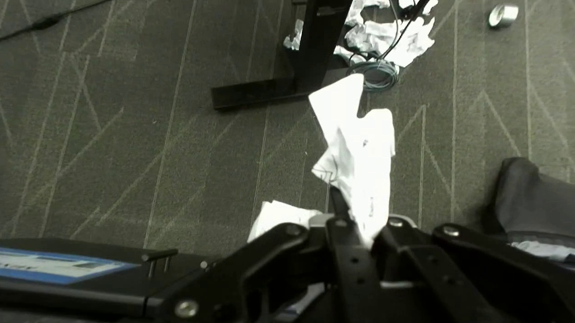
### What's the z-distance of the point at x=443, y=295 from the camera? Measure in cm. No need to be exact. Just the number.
8

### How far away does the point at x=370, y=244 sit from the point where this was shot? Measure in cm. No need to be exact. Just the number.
14

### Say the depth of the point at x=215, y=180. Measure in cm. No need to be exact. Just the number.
107

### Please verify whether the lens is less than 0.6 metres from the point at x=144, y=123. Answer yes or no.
no

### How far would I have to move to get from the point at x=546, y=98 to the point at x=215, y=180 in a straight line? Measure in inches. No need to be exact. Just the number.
48

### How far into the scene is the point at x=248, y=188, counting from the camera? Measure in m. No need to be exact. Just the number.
1.07

